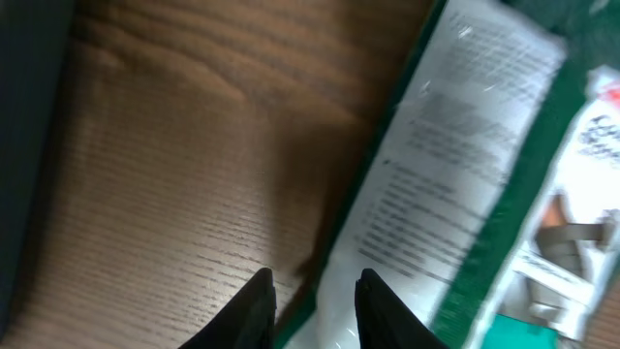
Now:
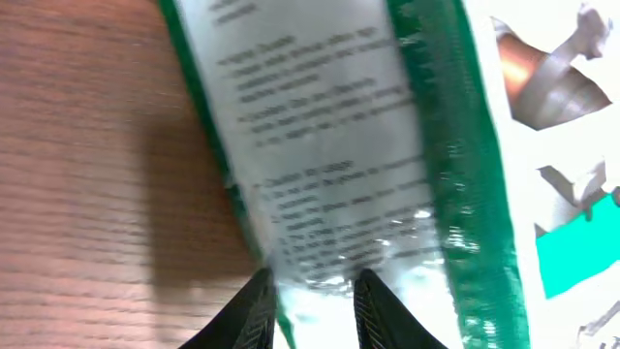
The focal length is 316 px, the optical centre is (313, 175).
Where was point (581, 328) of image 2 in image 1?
out of view
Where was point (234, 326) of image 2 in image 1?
on the gripper
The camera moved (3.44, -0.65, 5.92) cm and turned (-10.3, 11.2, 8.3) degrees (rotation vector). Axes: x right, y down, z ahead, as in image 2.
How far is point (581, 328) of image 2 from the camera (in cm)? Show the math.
In image 1: out of view, so can't triangulate
Depth ≈ 9.3 cm
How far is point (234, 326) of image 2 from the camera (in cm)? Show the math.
In image 1: it moves with the camera, so can't triangulate
Depth ≈ 6.3 cm
